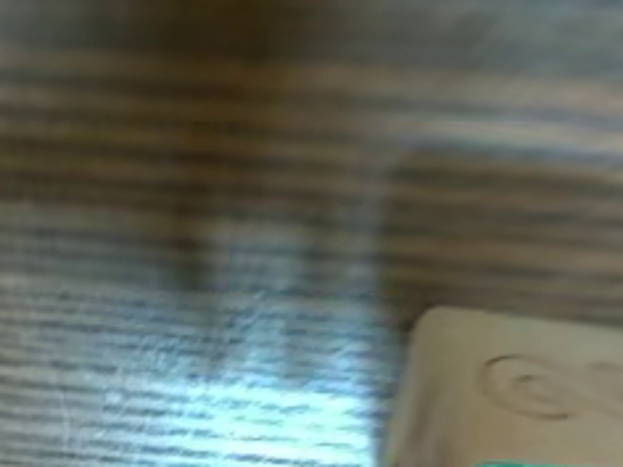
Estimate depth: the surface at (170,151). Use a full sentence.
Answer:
In this image, the depth of the surface at (170,151) is roughly 3.9 inches.
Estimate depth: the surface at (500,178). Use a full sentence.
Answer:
In this image, the depth of the surface at (500,178) is roughly 4.0 inches.
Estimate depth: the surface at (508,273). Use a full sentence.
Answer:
In this image, the depth of the surface at (508,273) is roughly 4.2 inches.
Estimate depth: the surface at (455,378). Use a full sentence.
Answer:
In this image, the depth of the surface at (455,378) is roughly 3.7 inches.
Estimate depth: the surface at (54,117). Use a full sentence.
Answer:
In this image, the depth of the surface at (54,117) is roughly 3.8 inches.
